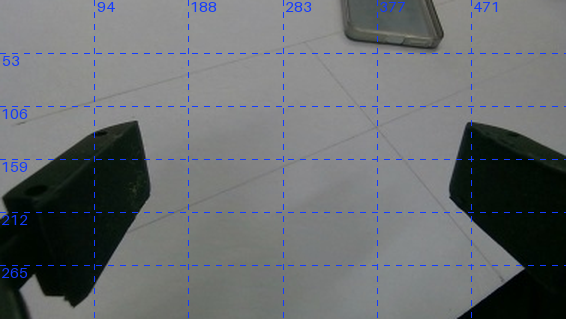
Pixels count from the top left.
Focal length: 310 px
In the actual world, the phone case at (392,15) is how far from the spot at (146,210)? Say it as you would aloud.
twenty-five centimetres
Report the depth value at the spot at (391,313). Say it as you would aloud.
fifteen centimetres
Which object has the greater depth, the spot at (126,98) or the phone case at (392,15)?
the phone case at (392,15)
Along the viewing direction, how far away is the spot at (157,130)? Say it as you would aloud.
nineteen centimetres
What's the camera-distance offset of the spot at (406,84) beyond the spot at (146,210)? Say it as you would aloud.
seven centimetres
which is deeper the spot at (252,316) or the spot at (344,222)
the spot at (344,222)
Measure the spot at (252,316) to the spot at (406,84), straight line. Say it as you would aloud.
nineteen centimetres
